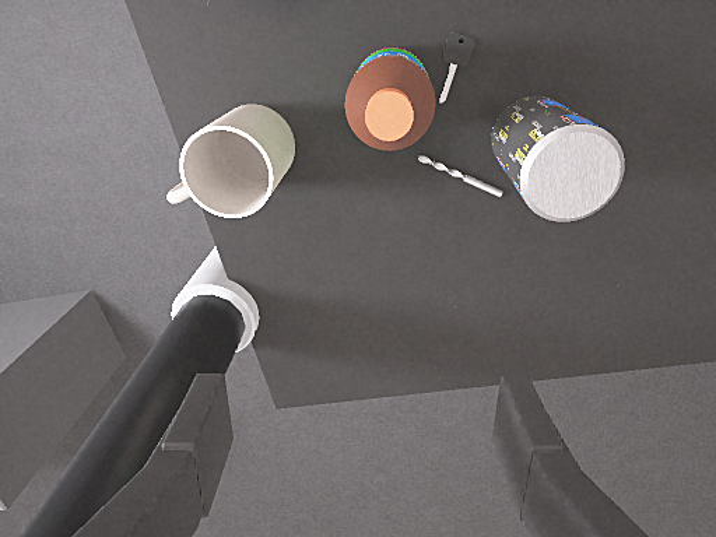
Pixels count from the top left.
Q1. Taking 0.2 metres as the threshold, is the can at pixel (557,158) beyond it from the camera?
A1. Yes.

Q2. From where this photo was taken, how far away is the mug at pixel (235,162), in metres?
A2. Approx. 0.456 metres.

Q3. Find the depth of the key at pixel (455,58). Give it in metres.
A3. Approx. 0.402 metres.

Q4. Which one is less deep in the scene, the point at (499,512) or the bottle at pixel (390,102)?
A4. The bottle at pixel (390,102).

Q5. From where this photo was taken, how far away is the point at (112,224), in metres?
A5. Approx. 1.274 metres.

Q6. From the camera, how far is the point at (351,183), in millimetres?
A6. Approx. 461 millimetres.

